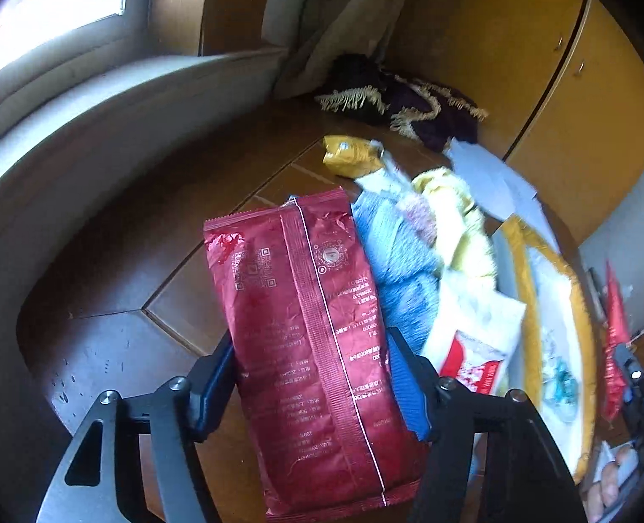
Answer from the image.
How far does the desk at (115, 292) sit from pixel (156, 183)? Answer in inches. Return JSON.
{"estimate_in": 4.3}
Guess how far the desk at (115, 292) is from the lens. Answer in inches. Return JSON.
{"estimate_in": 5.1}
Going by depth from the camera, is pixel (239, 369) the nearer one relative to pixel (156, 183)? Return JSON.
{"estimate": true}
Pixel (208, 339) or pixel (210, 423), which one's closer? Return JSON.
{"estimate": "pixel (210, 423)"}
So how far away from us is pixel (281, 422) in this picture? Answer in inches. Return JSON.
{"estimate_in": 3.4}
